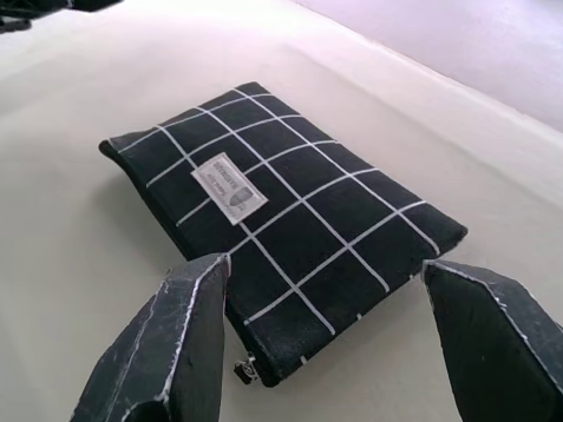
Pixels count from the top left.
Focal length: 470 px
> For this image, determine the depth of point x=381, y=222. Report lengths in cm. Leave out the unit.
22.3
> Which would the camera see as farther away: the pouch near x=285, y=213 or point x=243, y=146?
point x=243, y=146
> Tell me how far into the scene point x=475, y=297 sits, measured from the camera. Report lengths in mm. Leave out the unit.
77
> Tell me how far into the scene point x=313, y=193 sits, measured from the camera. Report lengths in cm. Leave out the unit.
24.0
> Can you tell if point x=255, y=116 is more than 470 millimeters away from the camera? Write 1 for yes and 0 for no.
0
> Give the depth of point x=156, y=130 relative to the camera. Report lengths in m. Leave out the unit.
0.295
